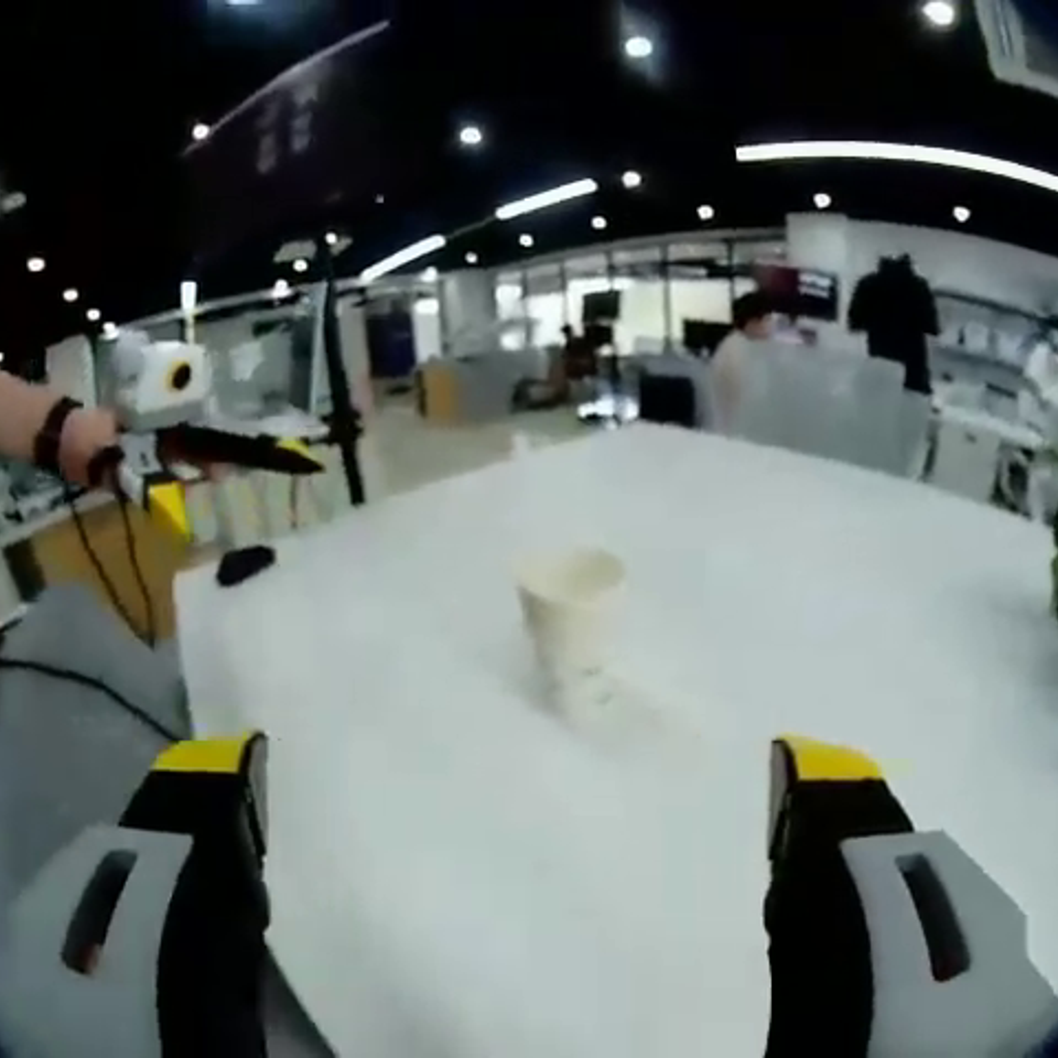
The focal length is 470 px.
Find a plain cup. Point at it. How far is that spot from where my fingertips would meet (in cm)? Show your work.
Where the fingertips would meet: at (551, 727), depth ≈ 12.8 cm
Plain cup: at (580, 622), depth ≈ 28.0 cm
Forward = object depth - fingertip depth = 28.0 - 12.8 = 15.2 cm
Right of the fingertips ≈ 3.0 cm
Down from the fingertips ≈ -0.3 cm
Straight-line distance = sqrt(forward^2 + right^2 + down^2) = sqrt(15.2^2 + 3.0^2 + (-0.3)^2) = 15.5 cm
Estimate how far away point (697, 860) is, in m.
0.204
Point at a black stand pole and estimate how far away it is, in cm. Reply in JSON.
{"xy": [344, 419], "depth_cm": 85.8}
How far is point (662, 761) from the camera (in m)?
0.278
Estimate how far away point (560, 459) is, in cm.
97.3
